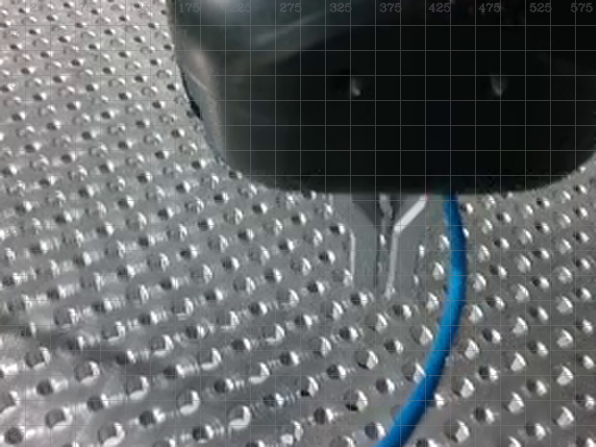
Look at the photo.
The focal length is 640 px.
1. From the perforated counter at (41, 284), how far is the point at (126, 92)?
14.4 cm
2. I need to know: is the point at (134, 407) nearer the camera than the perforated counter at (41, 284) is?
Yep
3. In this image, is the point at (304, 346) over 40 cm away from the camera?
Nope
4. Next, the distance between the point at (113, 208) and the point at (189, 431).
12.3 cm
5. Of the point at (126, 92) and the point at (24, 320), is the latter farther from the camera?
Nope
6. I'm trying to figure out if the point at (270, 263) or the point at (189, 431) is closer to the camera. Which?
The point at (189, 431)
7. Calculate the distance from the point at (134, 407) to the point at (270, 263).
8.7 cm
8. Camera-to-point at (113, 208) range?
31.3 cm
